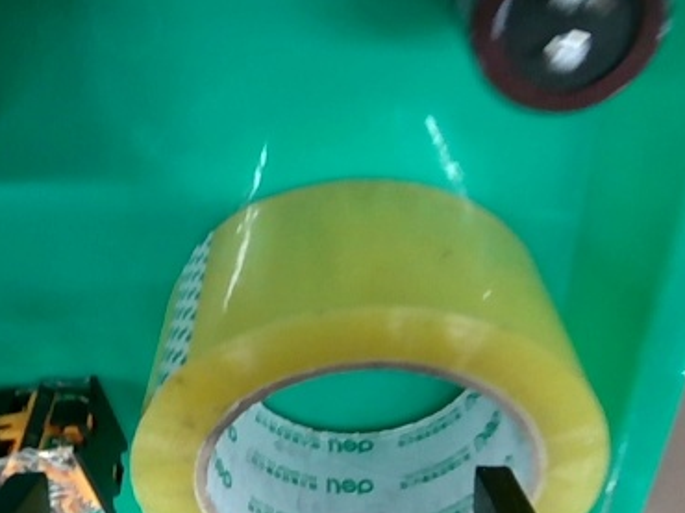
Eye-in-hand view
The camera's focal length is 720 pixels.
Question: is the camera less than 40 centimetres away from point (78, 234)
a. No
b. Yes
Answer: b. Yes

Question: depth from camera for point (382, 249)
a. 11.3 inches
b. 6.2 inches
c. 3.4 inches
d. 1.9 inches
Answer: b. 6.2 inches

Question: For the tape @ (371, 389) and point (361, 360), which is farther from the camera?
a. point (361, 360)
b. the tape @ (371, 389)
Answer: b. the tape @ (371, 389)

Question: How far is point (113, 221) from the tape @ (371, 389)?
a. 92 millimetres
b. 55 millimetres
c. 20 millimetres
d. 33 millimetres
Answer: a. 92 millimetres

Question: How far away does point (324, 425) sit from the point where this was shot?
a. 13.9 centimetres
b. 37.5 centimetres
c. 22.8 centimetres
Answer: c. 22.8 centimetres

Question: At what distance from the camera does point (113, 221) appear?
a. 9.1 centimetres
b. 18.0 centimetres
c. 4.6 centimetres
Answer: b. 18.0 centimetres

